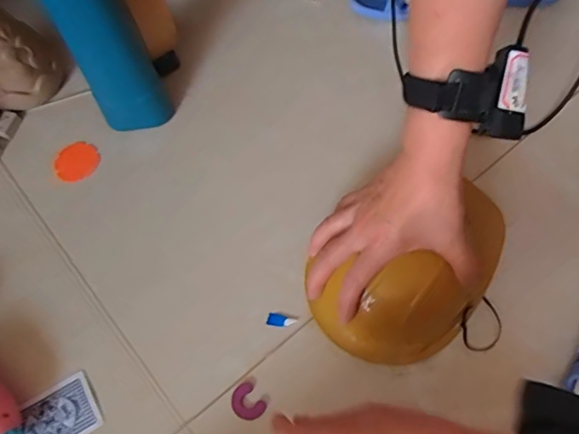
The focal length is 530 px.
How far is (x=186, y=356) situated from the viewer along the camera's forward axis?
514 millimetres

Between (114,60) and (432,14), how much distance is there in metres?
0.303

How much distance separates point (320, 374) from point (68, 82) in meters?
0.451

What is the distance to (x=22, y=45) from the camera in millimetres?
579

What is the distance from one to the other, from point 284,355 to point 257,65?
352mm

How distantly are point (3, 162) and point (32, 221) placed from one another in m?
0.088

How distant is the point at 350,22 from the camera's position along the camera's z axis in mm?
658

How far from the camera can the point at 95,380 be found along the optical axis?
504 mm

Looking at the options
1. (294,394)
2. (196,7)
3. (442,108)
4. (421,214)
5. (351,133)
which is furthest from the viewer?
(196,7)

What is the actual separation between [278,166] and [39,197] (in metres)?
0.264

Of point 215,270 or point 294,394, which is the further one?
point 215,270

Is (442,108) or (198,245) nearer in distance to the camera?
(442,108)

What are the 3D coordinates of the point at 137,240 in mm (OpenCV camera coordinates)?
(-161, 25, 566)

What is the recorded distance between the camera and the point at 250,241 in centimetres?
55.8

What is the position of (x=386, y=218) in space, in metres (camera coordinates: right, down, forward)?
(0.080, 0.001, 0.430)

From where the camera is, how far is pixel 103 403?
1.627 feet

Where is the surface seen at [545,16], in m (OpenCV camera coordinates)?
(0.306, -0.240, 0.632)

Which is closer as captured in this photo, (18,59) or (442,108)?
(442,108)

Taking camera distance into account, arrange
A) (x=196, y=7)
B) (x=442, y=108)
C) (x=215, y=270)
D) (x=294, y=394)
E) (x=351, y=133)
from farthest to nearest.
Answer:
(x=196, y=7) → (x=351, y=133) → (x=215, y=270) → (x=294, y=394) → (x=442, y=108)

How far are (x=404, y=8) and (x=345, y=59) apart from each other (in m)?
0.088

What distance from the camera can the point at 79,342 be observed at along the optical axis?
523 millimetres

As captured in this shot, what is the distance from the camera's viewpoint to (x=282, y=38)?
2.176 ft

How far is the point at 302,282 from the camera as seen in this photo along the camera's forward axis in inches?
20.73
